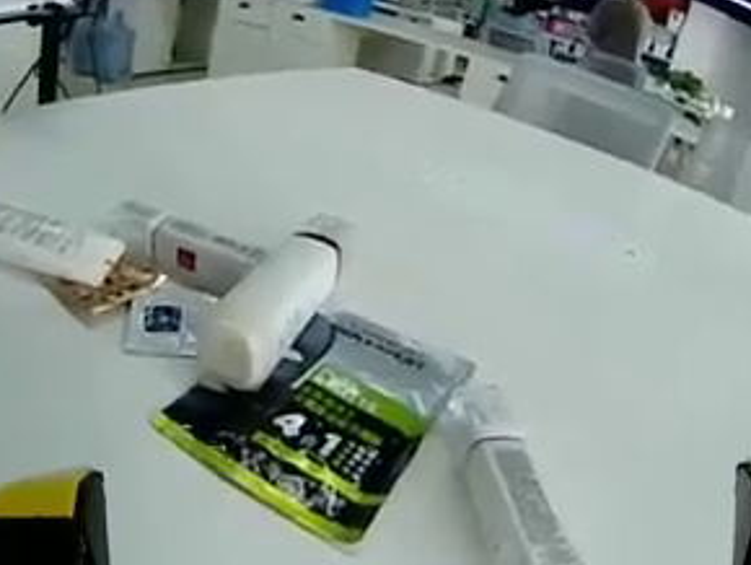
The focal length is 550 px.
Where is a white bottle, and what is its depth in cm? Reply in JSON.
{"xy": [260, 317], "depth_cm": 26.9}
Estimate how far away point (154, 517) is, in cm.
18.3
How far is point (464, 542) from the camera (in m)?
0.215
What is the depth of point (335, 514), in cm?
21.2
